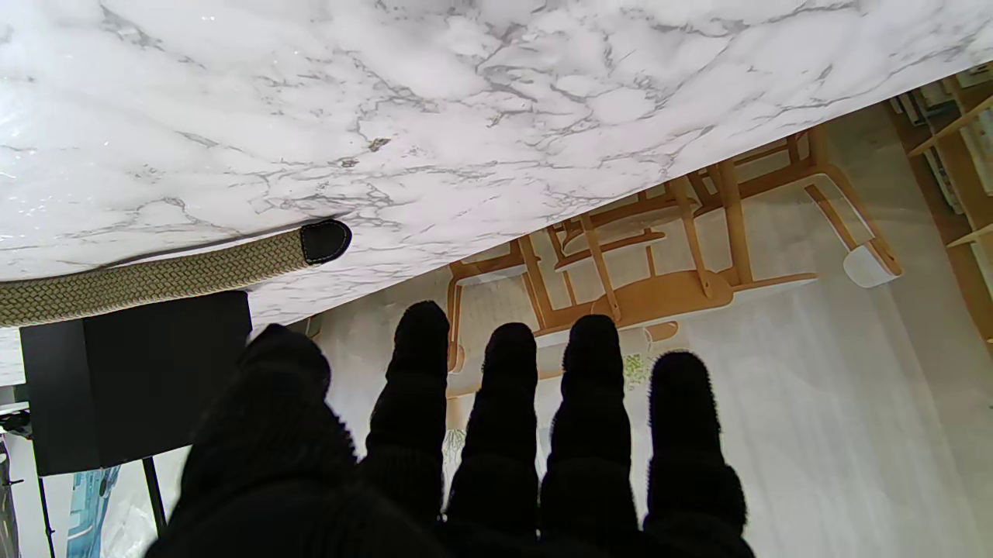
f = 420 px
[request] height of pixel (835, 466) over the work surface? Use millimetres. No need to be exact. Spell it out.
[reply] three hundred thirty-four millimetres
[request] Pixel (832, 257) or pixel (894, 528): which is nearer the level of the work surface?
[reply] pixel (832, 257)
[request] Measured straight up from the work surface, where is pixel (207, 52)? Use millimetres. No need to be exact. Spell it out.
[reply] zero millimetres
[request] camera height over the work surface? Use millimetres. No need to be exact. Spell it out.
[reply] one hundred eighteen millimetres
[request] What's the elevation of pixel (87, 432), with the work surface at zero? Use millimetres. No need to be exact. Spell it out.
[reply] one hundred fourteen millimetres
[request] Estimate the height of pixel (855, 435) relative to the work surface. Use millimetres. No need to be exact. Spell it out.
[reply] three hundred four millimetres
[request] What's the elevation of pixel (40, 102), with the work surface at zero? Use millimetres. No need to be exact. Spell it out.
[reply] zero millimetres
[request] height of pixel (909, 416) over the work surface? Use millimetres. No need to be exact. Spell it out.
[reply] two hundred ninety-two millimetres
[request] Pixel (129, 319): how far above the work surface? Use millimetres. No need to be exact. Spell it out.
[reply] twenty-seven millimetres
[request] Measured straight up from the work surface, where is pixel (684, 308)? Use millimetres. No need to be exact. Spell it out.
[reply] one hundred twenty-three millimetres
